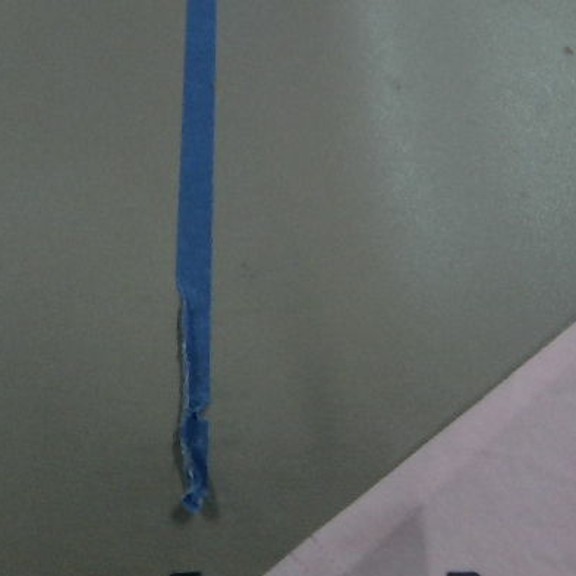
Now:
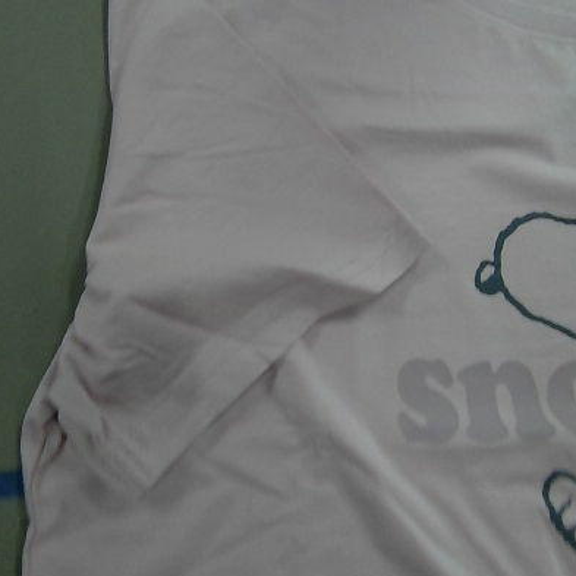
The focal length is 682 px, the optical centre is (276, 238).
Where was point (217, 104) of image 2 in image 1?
out of view
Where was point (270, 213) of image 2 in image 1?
out of view
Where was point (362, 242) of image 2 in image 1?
out of view
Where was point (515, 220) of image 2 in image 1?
out of view
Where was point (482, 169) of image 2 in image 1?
out of view
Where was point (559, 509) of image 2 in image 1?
out of view
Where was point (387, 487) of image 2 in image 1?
out of view
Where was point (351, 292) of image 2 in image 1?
out of view
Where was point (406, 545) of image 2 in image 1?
out of view
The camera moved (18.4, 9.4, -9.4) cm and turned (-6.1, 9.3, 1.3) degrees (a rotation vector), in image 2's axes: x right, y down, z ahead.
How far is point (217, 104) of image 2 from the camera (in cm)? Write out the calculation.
Match in image 1: out of view, so can't triangulate
Depth by eye ≈ 30.4 cm
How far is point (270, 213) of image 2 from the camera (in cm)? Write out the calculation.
Match in image 1: out of view, so can't triangulate
Depth by eye ≈ 29.4 cm
